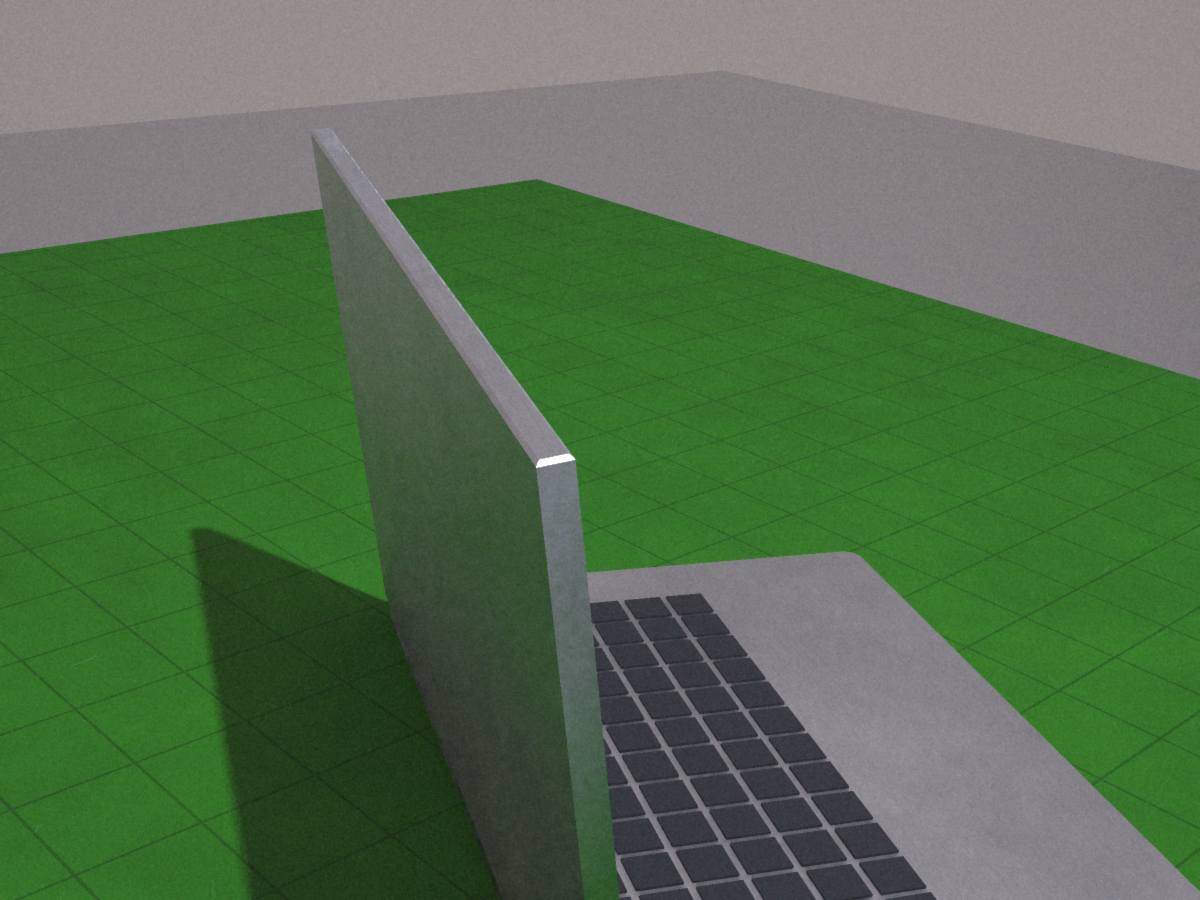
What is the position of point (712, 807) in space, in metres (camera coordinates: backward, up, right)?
(-0.540, -0.123, 0.039)

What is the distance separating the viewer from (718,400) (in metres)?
0.954

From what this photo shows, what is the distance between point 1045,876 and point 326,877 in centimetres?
23.5

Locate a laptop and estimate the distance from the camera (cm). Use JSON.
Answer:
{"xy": [700, 666], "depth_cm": 62.8}

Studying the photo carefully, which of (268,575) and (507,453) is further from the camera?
(268,575)

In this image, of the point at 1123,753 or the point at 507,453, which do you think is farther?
the point at 1123,753

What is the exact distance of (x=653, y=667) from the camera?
24.67 inches

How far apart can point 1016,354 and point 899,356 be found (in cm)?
8.6

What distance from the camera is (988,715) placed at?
609mm

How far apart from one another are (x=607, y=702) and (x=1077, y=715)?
0.636ft

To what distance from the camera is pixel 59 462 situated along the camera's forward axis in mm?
806

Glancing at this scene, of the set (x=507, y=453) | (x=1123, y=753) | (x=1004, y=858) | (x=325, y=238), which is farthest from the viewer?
(x=325, y=238)

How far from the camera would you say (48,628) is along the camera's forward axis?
64.9 centimetres

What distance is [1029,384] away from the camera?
3.342ft

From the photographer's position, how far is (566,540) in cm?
31.5

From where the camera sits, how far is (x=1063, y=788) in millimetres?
565

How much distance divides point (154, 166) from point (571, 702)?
4.161m

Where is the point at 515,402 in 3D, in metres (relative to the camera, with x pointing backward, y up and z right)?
(-0.335, 0.010, -0.018)
